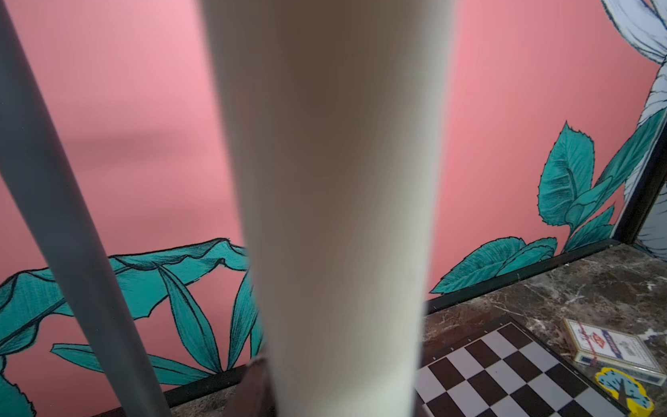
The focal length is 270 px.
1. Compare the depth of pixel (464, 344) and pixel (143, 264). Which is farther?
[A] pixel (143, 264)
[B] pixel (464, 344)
[B] pixel (464, 344)
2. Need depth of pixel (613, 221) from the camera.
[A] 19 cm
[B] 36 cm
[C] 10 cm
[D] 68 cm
[D] 68 cm
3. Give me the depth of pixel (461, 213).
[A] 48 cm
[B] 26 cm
[A] 48 cm
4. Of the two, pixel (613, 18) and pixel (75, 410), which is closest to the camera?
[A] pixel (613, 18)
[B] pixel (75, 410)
[B] pixel (75, 410)
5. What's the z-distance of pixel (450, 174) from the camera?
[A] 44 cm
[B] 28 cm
[A] 44 cm
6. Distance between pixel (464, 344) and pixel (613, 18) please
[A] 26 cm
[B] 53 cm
[B] 53 cm
